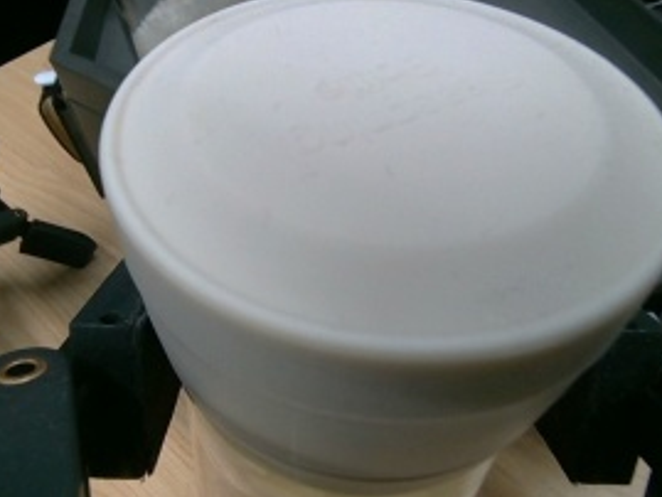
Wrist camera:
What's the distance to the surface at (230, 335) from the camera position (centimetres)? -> ~4.9 centimetres
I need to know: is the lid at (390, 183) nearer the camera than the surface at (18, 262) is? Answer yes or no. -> Yes
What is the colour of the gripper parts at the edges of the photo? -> Black or very dark
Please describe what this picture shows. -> The picture shows a close view of a round container with a white top, positioned between dark gripper parts above a wooden-looking surface, with dark objects in the background.
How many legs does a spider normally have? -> A spider normally has eight legs.
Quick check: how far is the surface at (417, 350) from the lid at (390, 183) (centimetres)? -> ~1.8 centimetres
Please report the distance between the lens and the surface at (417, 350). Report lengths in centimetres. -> ~4.5 centimetres
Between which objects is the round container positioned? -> The round container is between the dark parts of the gripper.
